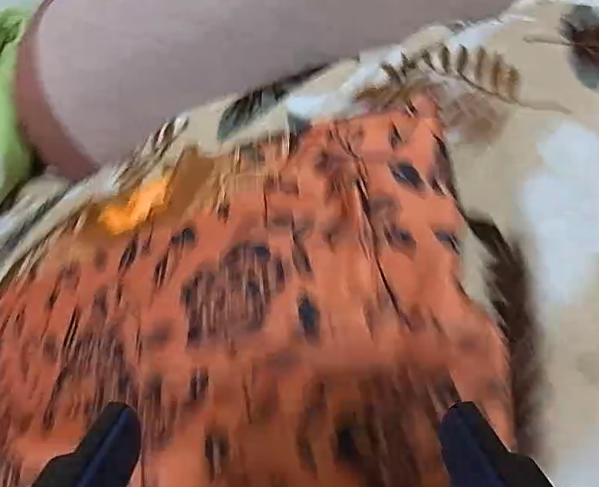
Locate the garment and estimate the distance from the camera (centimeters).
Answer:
[248, 351], 27.5 centimeters

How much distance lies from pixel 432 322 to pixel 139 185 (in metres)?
0.326

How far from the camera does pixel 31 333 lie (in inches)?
14.97

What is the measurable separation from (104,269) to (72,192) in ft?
0.676

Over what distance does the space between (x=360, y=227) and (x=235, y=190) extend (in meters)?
0.120

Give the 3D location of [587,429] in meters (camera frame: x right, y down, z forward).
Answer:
(0.142, 0.088, 0.187)

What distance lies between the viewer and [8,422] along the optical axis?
32.6cm

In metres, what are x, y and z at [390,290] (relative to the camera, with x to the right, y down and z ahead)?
(0.051, 0.026, 0.262)

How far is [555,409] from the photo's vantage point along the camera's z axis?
20.0cm

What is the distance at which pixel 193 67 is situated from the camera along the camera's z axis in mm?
468

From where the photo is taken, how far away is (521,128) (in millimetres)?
305

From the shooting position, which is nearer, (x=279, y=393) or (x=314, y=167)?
(x=279, y=393)

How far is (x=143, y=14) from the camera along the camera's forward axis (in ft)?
1.461

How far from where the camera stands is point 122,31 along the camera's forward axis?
455 mm

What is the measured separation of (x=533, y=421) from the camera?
0.660ft

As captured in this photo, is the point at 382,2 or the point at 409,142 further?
the point at 382,2

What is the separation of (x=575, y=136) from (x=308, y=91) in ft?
0.801

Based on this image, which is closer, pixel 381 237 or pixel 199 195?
pixel 381 237
